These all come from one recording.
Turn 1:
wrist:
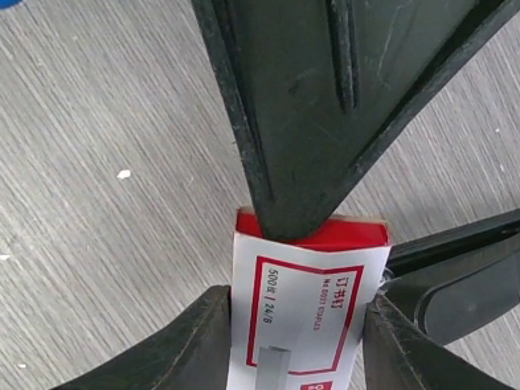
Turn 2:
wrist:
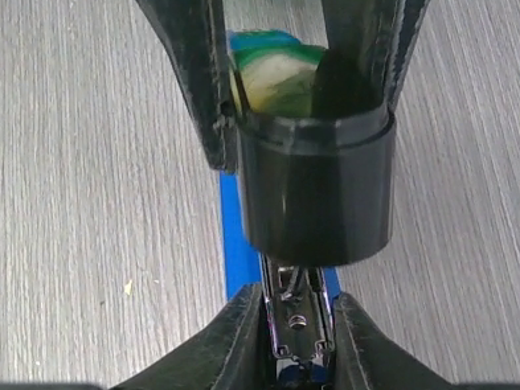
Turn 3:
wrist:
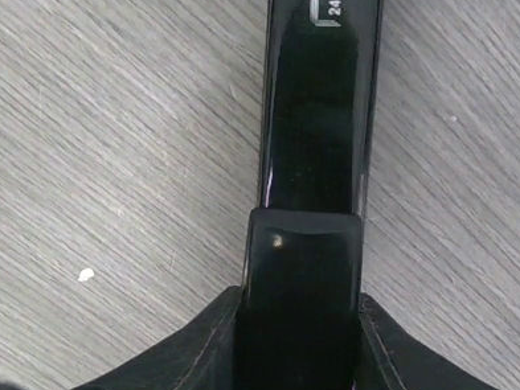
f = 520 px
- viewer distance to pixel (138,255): 17.8cm.
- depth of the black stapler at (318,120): 11.9cm.
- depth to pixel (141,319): 18.4cm.
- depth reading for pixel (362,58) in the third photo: 11.8cm.
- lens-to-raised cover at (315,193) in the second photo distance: 8.0cm.
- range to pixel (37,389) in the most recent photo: 19.2cm.
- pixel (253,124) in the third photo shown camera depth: 16.6cm.
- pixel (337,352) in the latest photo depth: 11.6cm.
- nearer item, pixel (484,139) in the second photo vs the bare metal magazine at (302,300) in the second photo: The bare metal magazine at (302,300) in the second photo.
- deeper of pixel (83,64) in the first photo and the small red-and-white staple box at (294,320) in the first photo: Pixel (83,64) in the first photo.
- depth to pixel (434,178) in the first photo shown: 27.9cm.
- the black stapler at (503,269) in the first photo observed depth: 22.1cm.
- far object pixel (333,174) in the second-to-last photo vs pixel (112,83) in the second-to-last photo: Pixel (112,83) in the second-to-last photo.
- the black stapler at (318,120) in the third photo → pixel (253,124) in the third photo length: 5.0cm.
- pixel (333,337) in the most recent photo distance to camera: 11.6cm.
